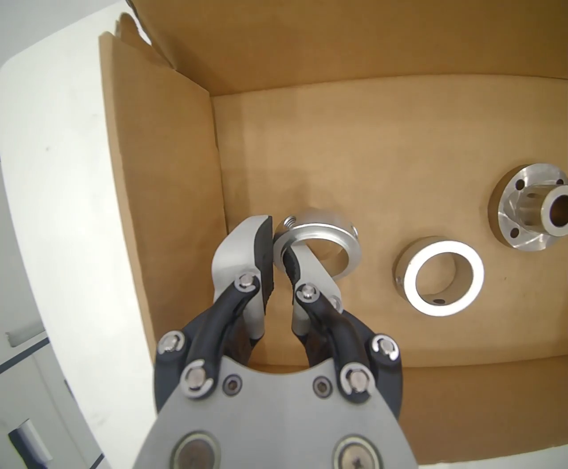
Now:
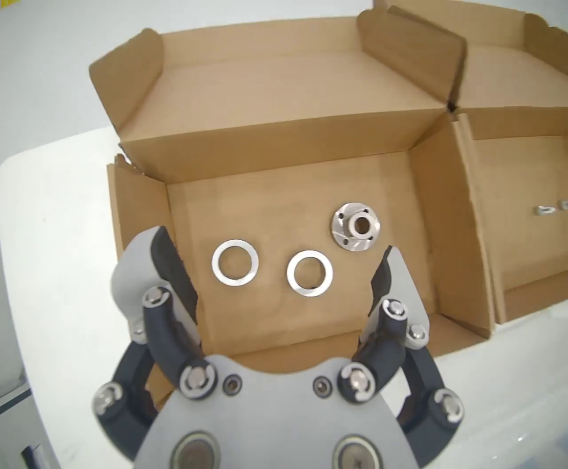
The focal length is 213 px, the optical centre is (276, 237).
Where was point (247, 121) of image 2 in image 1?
out of view
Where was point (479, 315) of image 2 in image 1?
out of view
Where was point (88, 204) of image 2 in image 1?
[100, 127]
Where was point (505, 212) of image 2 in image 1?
out of view
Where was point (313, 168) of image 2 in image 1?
[484, 84]
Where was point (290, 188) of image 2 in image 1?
[435, 118]
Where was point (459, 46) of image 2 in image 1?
out of view
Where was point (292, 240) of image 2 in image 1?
[419, 217]
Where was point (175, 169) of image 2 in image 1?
[229, 61]
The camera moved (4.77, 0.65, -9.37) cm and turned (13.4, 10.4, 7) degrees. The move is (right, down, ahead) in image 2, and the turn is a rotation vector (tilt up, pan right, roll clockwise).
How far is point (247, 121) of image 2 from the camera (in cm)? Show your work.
In image 1: out of view, so can't triangulate
Depth by eye: about 18.6 cm
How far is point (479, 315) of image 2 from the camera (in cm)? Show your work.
In image 1: out of view, so can't triangulate
Depth by eye: about 19.4 cm
